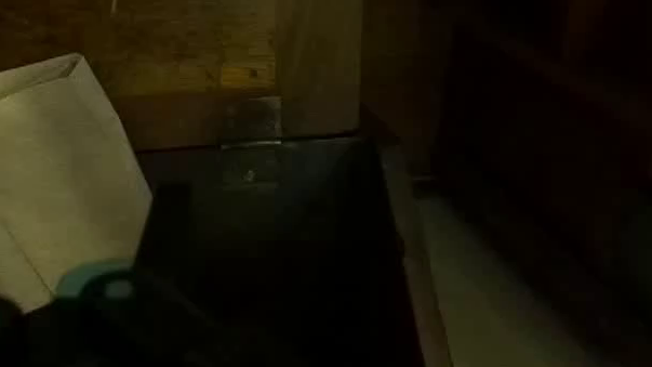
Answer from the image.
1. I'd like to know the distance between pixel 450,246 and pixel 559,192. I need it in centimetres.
My estimate is 23.5 centimetres.
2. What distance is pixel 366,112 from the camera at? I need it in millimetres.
571 millimetres.
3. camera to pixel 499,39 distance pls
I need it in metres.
That's 1.188 metres.
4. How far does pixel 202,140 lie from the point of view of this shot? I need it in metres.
Depth: 0.530 metres.
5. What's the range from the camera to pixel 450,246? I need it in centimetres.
It's about 141.3 centimetres away.
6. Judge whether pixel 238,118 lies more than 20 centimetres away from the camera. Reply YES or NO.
YES.
